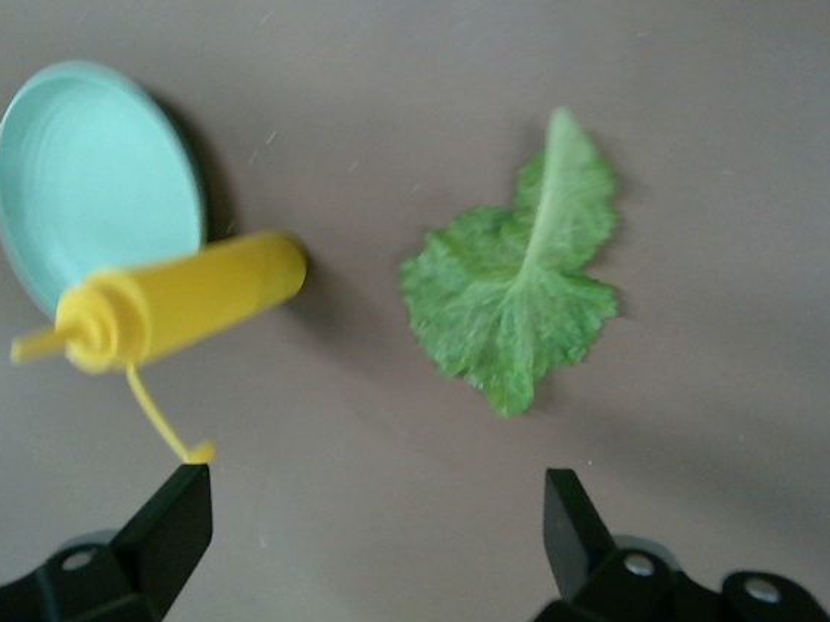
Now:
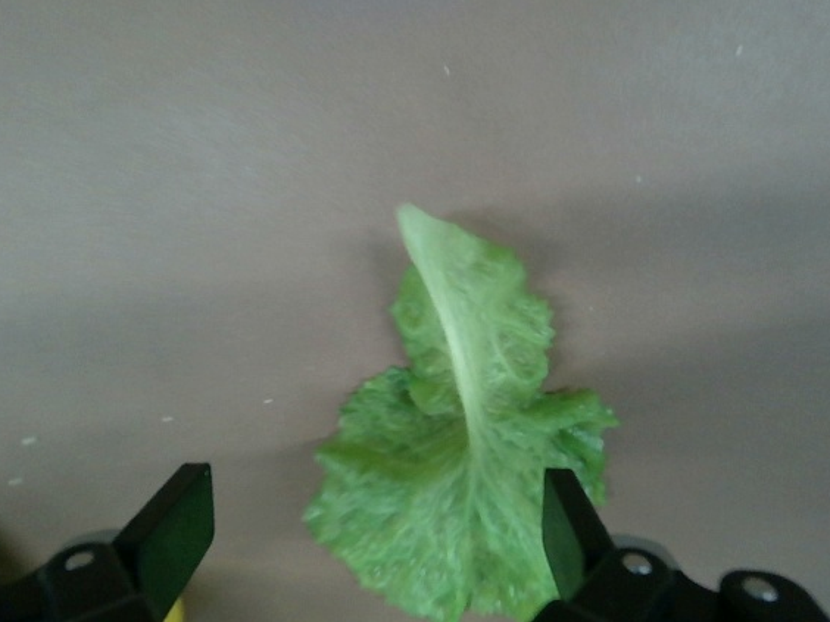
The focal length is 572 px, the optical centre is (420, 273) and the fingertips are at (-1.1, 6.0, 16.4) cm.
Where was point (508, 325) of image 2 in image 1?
[582, 216]
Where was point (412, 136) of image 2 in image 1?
[594, 66]
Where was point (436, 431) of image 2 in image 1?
[504, 258]
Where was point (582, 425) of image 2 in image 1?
[592, 305]
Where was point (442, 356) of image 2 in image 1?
[532, 213]
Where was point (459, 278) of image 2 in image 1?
[567, 170]
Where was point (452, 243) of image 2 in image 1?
[576, 146]
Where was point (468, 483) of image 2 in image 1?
[505, 295]
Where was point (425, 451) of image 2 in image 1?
[491, 266]
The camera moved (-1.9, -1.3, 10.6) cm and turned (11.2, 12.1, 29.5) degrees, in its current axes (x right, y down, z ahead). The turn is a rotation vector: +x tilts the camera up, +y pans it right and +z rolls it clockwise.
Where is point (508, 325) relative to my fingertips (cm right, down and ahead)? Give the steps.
Same point in image 1: (582, 216)
Lens distortion: small
Without the rotation = (582, 216) rotated by (-11.2, -12.1, -29.5) degrees = (442, 284)
Parallax in x = 442 - 508 = -66 px
Pixels from centre = 442 - 420 = 22 px
Depth = (focal length · move right - pixels from centre · move ahead) / parallax = (572 · (-1.9) - 22 · 10.6) / (-66) = (-1086.8 - 233.2) / (-66) = -1320 / (-66) = 20.0 cm
Right of the camera = (x - centre x) · depth / focal length = (508 - 420) · 20.0 / 572 = 3.1 cm
Down from the camera = (y - centre y) · depth / focal length = (325 - 273) · 20.0 / 572 = 1.8 cm
Offset = (right, down, depth) - fingertips = (3.1, 1.8, 20.0) - (-1.1, 6.0, 16.4) = (4.2, -4.2, 3.6) cm
Would closing now pinch that exact spot? no
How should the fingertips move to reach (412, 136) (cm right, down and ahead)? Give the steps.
Same point in image 1: (594, 66)
Lens distortion: small
Without the rotation = (594, 66) rotated by (-11.2, -12.1, -29.5) degrees = (380, 160)
Parallax in x = 380 - 412 = -32 px
Pixels from centre = 380 - 420 = -40 px
Depth = (focal length · move right - pixels from centre · move ahead) / parallax = (572 · (-1.9) - (-40) · 10.6) / (-32) = (-1086.8 - (-424)) / (-32) = -662.8 / (-32) = 20.7 cm
Right of the camera = (x - centre x) · depth / focal length = (412 - 420) · 20.7 / 572 = -0.3 cm
Down from the camera = (y - centre y) · depth / focal length = (136 - 273) · 20.7 / 572 = -5.0 cm
Offset = (right, down, depth) - fingertips = (-0.3, -5.0, 20.7) - (-1.1, 6.0, 16.4) = (0.8, -11.0, 4.3) cm
Would closing now pinch that exact spot? no
